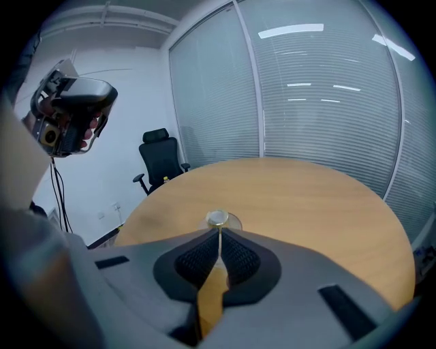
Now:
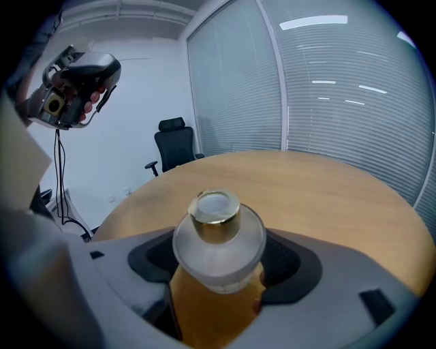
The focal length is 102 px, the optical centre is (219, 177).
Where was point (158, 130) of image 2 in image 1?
[142, 142]
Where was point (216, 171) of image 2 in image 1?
[205, 181]
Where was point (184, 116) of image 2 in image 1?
[167, 126]
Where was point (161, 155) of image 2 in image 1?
[146, 167]
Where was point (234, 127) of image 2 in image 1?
[215, 134]
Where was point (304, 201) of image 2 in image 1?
[276, 199]
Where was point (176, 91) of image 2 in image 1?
[157, 101]
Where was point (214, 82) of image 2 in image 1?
[194, 93]
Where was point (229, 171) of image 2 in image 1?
[216, 180]
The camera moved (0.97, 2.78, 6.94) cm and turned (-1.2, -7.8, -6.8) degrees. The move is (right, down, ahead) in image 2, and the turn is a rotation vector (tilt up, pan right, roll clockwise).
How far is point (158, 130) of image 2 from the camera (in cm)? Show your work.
Same point in image 1: (142, 142)
Lens distortion: too large to triangulate
Depth by eye ≈ 120.9 cm
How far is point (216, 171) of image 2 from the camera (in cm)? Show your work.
Same point in image 1: (205, 181)
Lens distortion: small
Corrected for the turn = (205, 181) rotated by (1.2, 7.8, 6.8) degrees = (219, 178)
Parallax in y = 178 − 171 = 7 px, too small to triangulate
Depth by eye ≈ 38.0 cm
